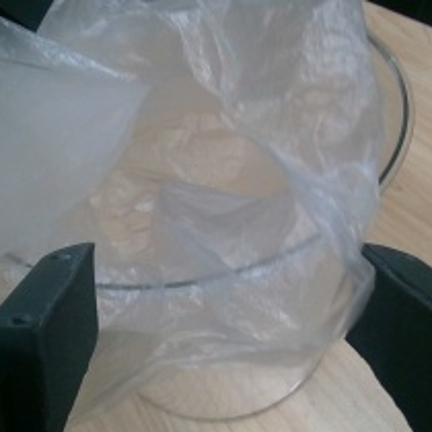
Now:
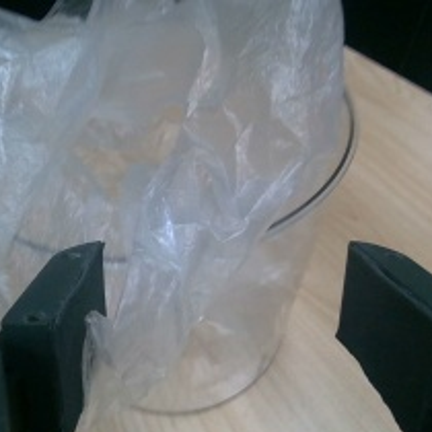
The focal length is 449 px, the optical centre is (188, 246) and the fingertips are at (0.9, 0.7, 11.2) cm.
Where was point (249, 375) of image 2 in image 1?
[304, 370]
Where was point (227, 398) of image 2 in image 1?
[283, 396]
